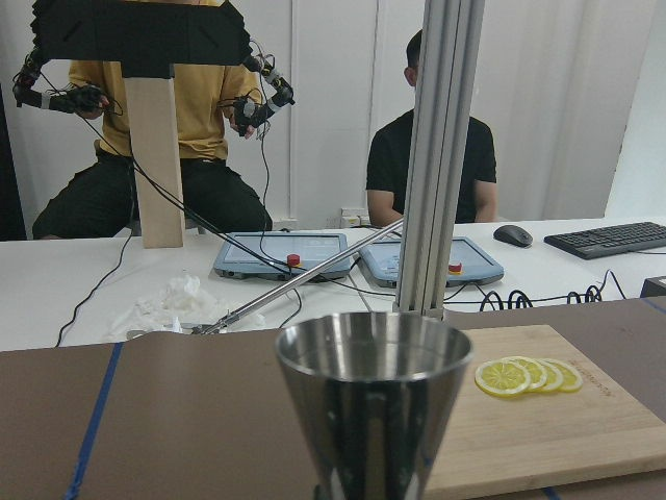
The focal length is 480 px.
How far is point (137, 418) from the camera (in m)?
0.487
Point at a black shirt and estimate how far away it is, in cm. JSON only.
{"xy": [391, 143], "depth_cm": 167.4}
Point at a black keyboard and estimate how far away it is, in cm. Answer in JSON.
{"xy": [611, 240], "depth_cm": 131.9}
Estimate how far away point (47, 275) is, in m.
1.019
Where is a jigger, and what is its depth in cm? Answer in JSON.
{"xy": [355, 410], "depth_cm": 23.3}
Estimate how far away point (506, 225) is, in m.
1.360
